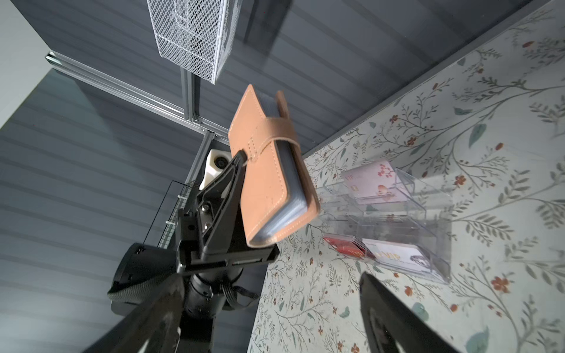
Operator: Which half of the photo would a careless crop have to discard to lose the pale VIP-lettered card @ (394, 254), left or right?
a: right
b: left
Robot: a: right
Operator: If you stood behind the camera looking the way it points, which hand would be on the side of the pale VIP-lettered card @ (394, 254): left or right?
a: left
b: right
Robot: b: right
